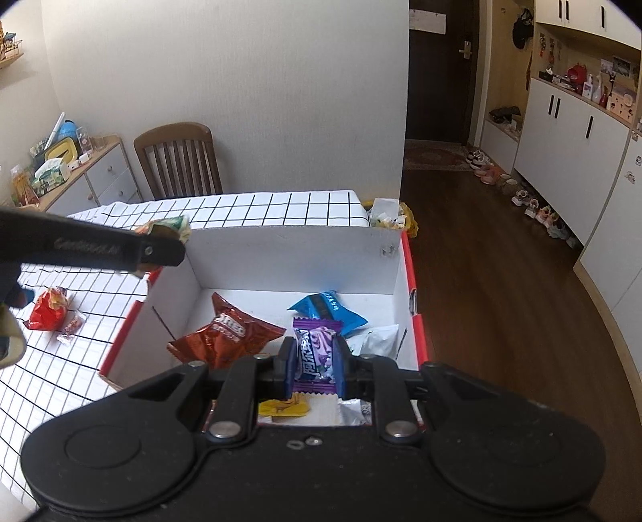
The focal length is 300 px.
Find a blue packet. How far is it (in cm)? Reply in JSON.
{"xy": [329, 309], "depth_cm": 31.6}
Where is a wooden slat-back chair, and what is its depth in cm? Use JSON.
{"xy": [178, 160], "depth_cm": 113.5}
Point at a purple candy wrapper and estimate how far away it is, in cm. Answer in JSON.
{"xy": [315, 355], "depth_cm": 12.8}
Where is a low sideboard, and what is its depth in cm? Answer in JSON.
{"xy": [80, 172], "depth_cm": 82.9}
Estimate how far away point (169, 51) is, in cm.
81.1
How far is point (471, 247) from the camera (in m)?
1.501
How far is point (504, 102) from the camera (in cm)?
196.6
